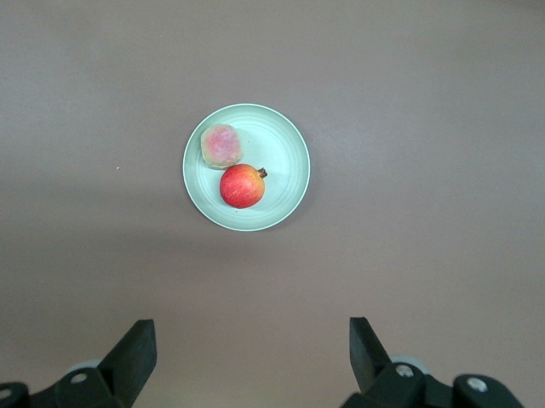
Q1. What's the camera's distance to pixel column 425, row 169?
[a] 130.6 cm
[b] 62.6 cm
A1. b

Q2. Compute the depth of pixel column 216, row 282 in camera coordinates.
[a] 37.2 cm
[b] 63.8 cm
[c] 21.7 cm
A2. b

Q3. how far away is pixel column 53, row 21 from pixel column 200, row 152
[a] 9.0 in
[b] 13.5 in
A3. b

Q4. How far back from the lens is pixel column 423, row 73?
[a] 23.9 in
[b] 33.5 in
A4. a

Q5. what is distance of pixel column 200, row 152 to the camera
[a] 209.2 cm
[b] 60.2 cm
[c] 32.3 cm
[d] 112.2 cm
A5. b

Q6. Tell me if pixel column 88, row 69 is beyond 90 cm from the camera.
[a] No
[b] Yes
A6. a

